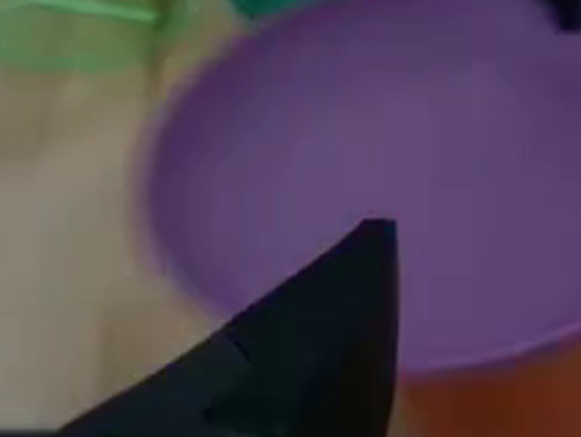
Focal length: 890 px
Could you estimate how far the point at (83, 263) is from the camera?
448 mm
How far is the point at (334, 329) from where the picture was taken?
78 mm
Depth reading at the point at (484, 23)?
347 mm
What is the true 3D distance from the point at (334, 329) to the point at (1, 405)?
345 mm
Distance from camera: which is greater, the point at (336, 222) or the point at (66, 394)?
the point at (66, 394)
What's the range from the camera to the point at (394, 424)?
369 mm
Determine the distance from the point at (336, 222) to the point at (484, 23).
105 mm
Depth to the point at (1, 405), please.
396 mm
